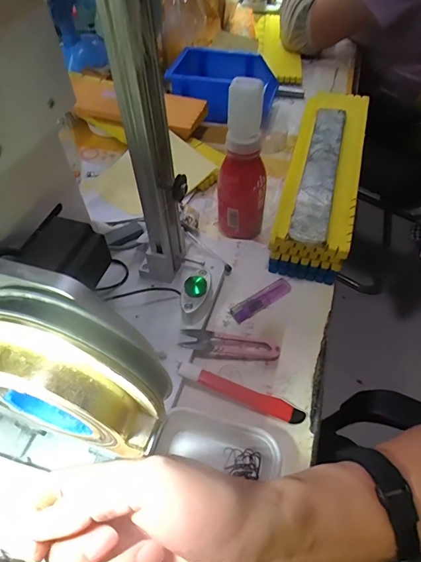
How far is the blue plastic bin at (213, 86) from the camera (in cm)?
66.7
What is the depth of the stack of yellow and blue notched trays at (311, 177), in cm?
52.9
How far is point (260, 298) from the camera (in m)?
0.428
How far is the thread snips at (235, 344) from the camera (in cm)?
39.8
